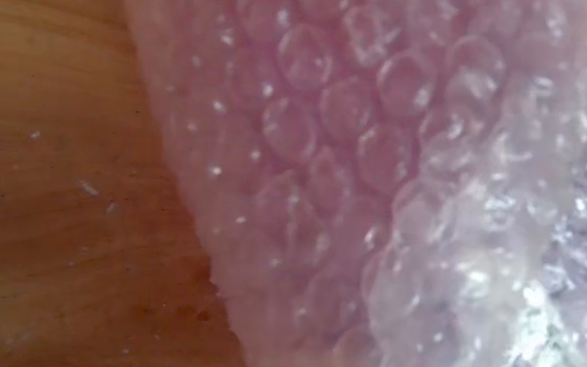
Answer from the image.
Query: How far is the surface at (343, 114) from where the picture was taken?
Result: It's 8 centimetres away.
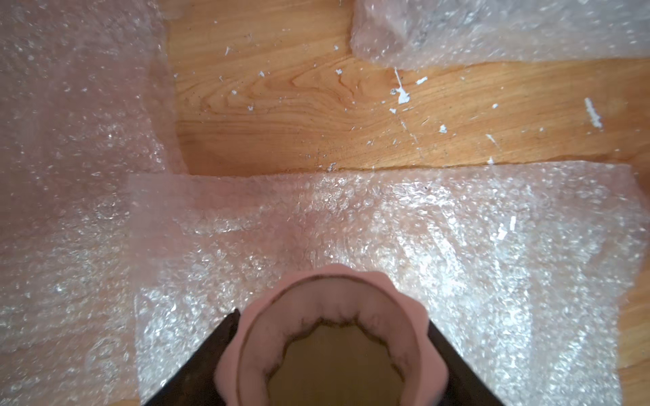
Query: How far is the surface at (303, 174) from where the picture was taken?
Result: It's 19 centimetres away.
